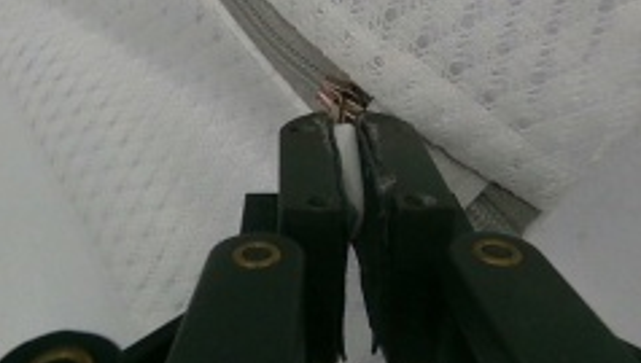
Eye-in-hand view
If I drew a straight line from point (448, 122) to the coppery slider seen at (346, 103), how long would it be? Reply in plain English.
It comes to 20 mm.

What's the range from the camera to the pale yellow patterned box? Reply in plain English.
There isn't a pale yellow patterned box in this view.

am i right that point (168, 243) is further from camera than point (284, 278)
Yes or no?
Yes.

